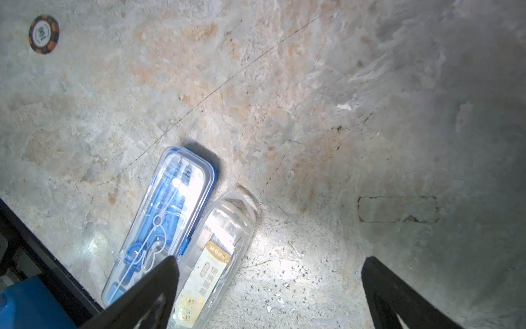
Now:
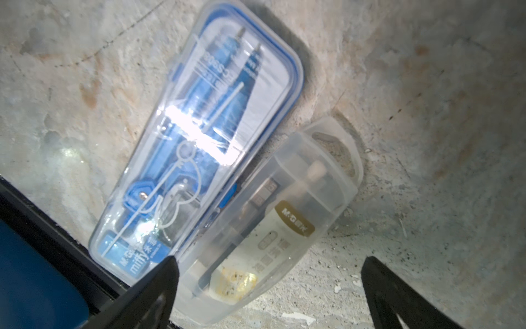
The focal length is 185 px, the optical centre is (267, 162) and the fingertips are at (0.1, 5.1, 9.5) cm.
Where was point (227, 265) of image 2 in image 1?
[184, 293]
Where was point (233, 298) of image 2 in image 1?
[190, 321]
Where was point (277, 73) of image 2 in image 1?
[199, 174]
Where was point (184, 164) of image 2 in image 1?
[157, 228]
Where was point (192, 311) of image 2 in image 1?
out of view
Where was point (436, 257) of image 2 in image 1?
[324, 269]
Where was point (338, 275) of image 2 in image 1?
[266, 296]
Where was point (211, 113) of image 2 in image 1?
[169, 199]
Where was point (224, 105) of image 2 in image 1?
[175, 193]
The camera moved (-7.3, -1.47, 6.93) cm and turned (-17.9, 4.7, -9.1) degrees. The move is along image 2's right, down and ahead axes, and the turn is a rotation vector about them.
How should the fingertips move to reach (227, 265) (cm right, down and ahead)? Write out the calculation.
Same point in image 1: (184, 293)
Lens distortion: small
Corrected for the turn = (184, 293) rotated by (17.9, -4.7, 9.1) degrees = (165, 210)
Disparity in x = 165 − 227 = -62 px
Pixels from centre = 165 − 267 = -102 px
Depth = (focal length × move right − pixels from centre × move ahead) ÷ disparity = (185 × (-7.3) − (-102) × 6.93) ÷ (-62) = (-1350.5 − (-706.86)) ÷ (-62) = -643.64 ÷ (-62) = 10.4 cm
Right of the camera ≈ -2.2 cm
Down from the camera ≈ 5.4 cm
From the fingertips = (right, down, depth) − fingertips = (-2.2, 5.4, 10.4) − (0.1, 5.1, 9.5) = (-2.3, 0.3, 0.9) cm
Between the fingers? maybe
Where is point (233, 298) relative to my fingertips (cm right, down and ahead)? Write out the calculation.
Same point in image 1: (190, 321)
Lens distortion: small
Corrected for the turn = (190, 321) rotated by (17.9, -4.7, 9.1) degrees = (170, 231)
Disparity in y = 231 − 298 = -67 px
Pixels from centre = 231 − 162 = 69 px
Depth = (focal length × move down − pixels from centre × move ahead) ÷ disparity = (185 × (-1.47) − 69 × 6.93) ÷ (-67) = (-271.95 − 478.17) ÷ (-67) = -750.12 ÷ (-67) = 11.2 cm
Right of the camera ≈ -2.0 cm
Down from the camera ≈ 7.7 cm
From the fingertips = (right, down, depth) − fingertips = (-2.0, 7.7, 11.2) − (0.1, 5.1, 9.5) = (-2.1, 2.6, 1.7) cm
Between the fingers? no
